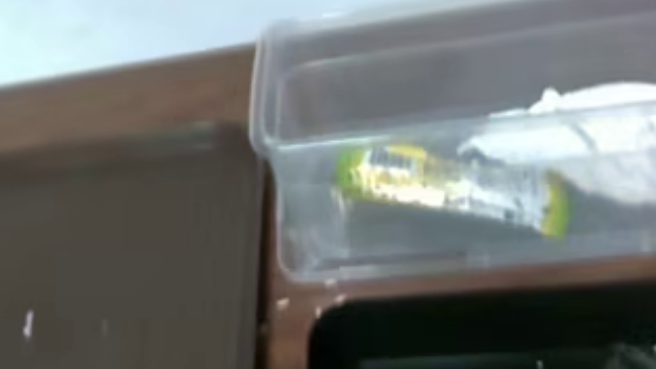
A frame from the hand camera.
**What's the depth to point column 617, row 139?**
38.8 cm

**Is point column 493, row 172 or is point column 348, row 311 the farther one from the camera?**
point column 493, row 172

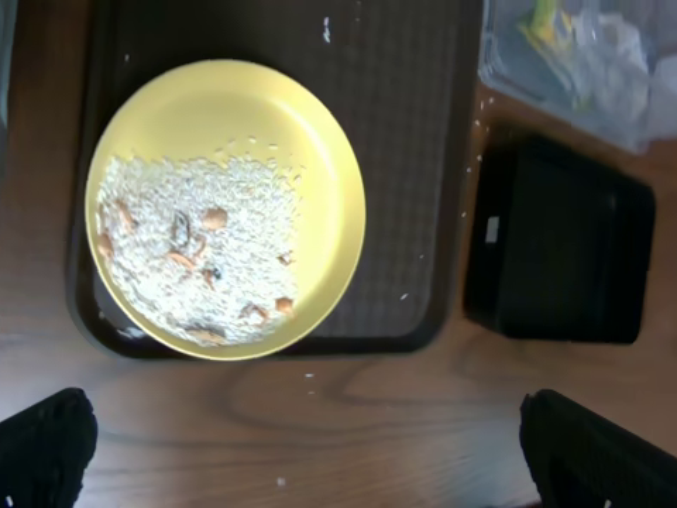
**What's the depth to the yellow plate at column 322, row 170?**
33.0 cm

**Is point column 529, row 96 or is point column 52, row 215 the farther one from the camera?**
point column 529, row 96

